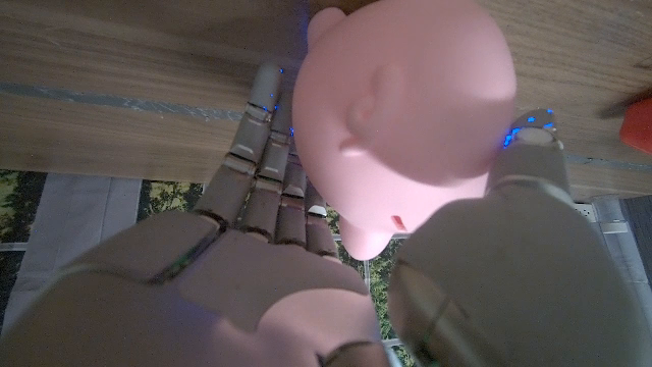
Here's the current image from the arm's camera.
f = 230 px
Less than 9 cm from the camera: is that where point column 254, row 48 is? Nope.
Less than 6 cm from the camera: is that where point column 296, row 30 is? Nope.
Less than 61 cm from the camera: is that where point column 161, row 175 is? Yep.
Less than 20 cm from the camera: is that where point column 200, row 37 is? Yep.
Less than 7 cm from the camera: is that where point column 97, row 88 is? Nope.
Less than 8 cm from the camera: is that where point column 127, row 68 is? Nope.
